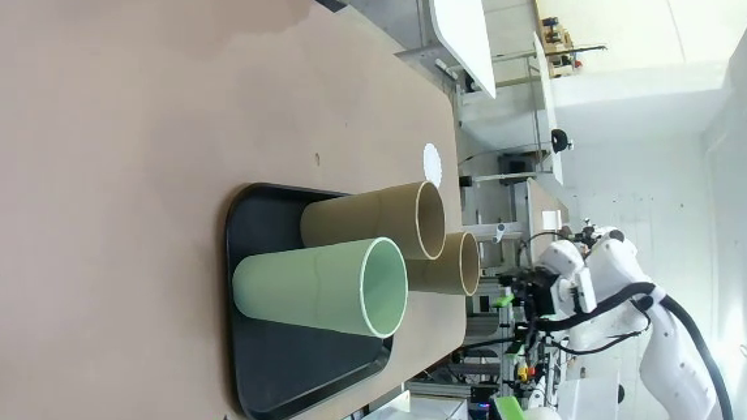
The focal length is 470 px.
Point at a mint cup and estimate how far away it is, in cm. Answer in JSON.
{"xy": [346, 287], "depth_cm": 37.8}
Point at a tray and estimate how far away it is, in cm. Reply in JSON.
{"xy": [288, 368], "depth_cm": 53.2}
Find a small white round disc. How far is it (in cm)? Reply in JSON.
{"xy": [433, 168], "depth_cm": 95.7}
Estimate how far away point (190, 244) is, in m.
0.426
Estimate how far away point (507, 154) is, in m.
4.759
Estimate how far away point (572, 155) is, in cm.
477.6
